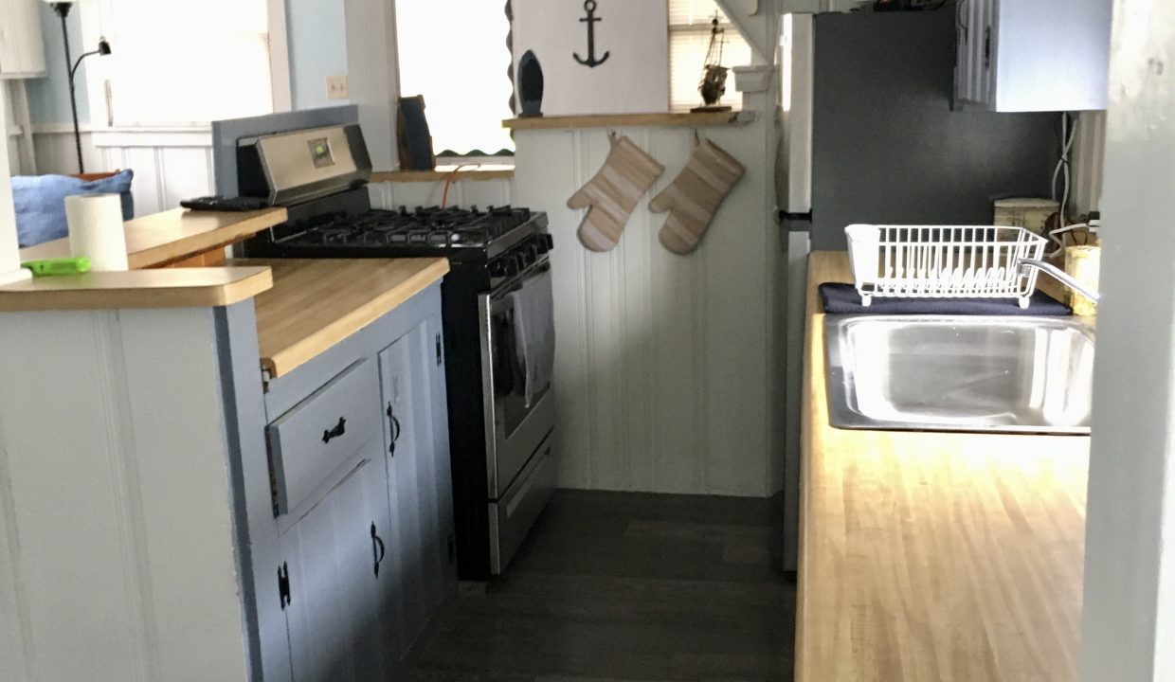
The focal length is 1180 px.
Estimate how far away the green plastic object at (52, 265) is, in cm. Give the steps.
Opposite edges: (22, 267), (90, 262)
Actual size ≈ 11.6 cm
Size in pixels = √((90 - 22)² + (267 - 262)²) = 68 px
Distance from the camera = focal length × actual size / size in pixels = 1180 × 11.6 / 68 = 201.3 cm
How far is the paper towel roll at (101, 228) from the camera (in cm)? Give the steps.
Opposite edges: (96, 195), (96, 272)
Actual size ≈ 13.6 cm
Size in pixels = 272 - 195 = 77 px
Distance from the camera = focal length × actual size / size in pixels = 1180 × 13.6 / 77 = 208.4 cm
